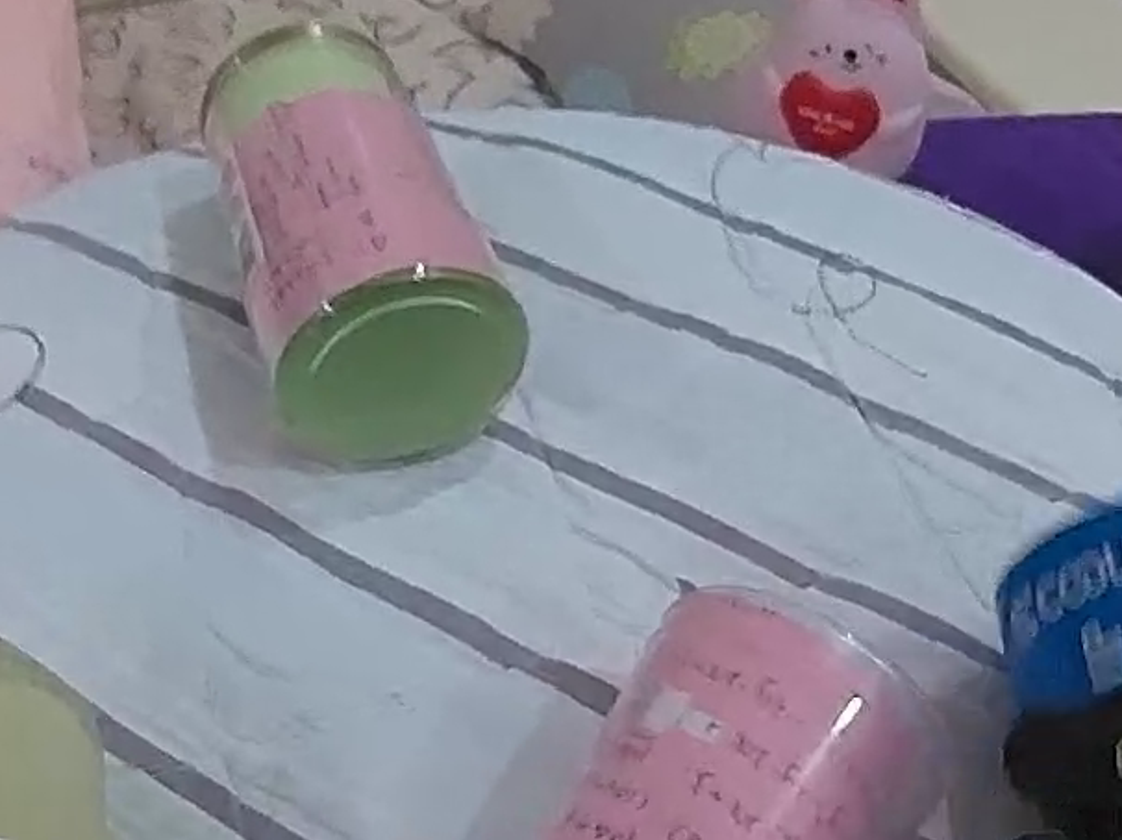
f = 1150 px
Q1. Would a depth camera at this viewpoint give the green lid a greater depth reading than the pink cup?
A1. Yes.

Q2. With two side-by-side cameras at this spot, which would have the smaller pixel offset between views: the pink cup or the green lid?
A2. The green lid.

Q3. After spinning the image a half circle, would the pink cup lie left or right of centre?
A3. Left.

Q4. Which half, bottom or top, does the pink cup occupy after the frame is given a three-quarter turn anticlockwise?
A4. Bottom.

